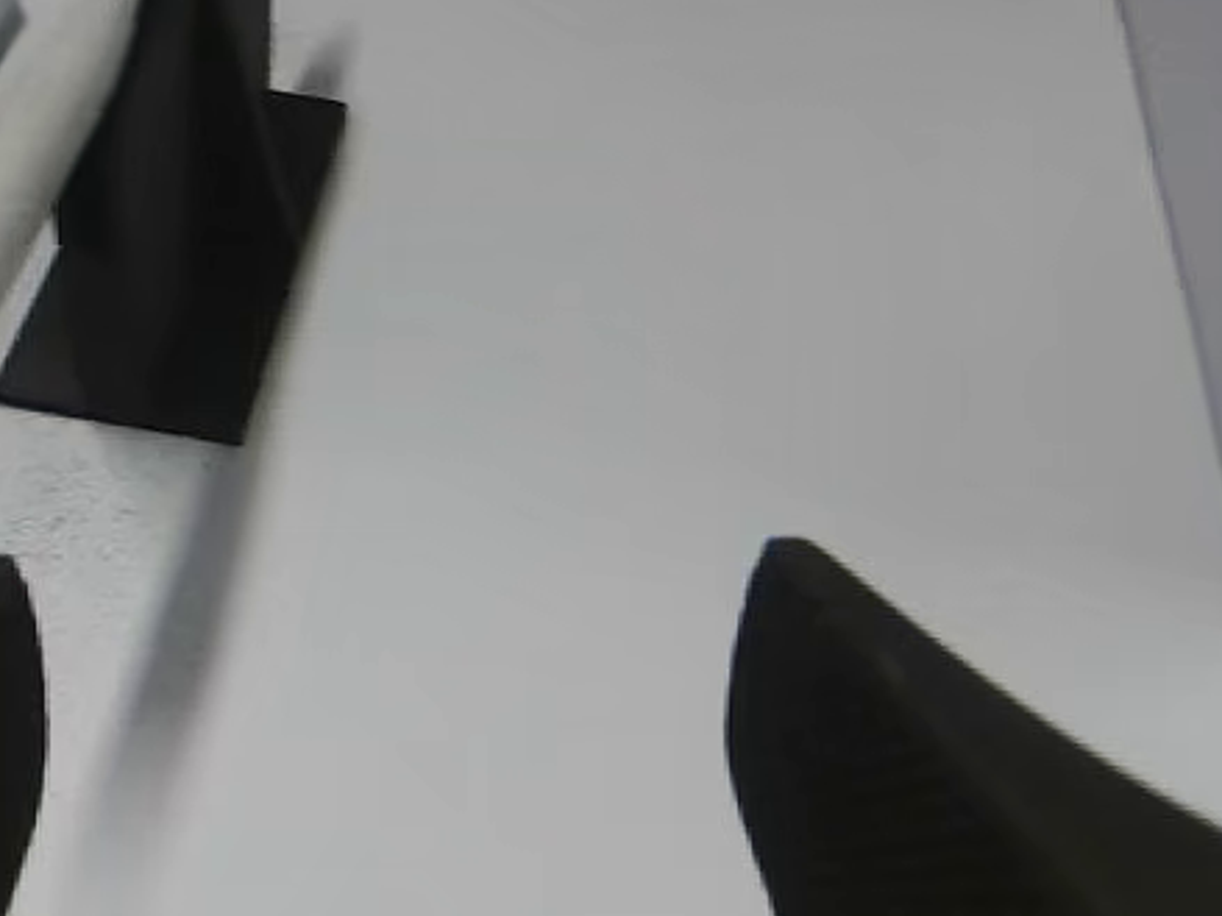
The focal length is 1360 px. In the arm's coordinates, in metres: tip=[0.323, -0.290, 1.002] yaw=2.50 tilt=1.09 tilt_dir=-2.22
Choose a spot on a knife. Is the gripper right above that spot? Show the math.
Knife: pixel (15, 171)
Where the gripper would land: below the image
Error right in the image ≈ -0.071 m
Error up in the image ≈ 0.147 m
Image right, in the arm's axes = (cos(yaw), sin(yaw)) = (cos(2.50), sin(2.50)) = (-0.801, 0.598)
Image up, in the arm's axes = (-sin(yaw), cos(yaw)) = (-0.598, -0.801)
Move = error right × image right + error up × image up = -0.071 × (-0.801, 0.598) + 0.147 × (-0.598, -0.801) = (-0.031, -0.160) m
New position = tip + move = (0.323, -0.290) + (-0.031, -0.160) = (0.292, -0.450) m
Length of the move = √((-0.031)² + (-0.160)²) = 0.163 m
Lined up (within 0.02 m)? 0.163 ≥ 0.02, so no
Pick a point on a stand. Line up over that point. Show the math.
Stand: pixel (187, 201)
Where the gripper would land: below the image
Error right in the image ≈ -0.053 m
Error up in the image ≈ 0.236 m
Image right, in the arm's axes = (cos(yaw), sin(yaw)) = (cos(2.50), sin(2.50)) = (-0.801, 0.598)
Image up, in the arm's axes = (-sin(yaw), cos(yaw)) = (-0.598, -0.801)
Move = error right × image right + error up × image up = -0.053 × (-0.801, 0.598) + 0.236 × (-0.598, -0.801) = (-0.099, -0.221) m
New position = tip + move = (0.323, -0.290) + (-0.099, -0.221) = (0.224, -0.511) m
Length of the move = √((-0.099)² + (-0.221)²) = 0.242 m
Lined up already (within 0.02 m)? 0.242 ≥ 0.02, so no
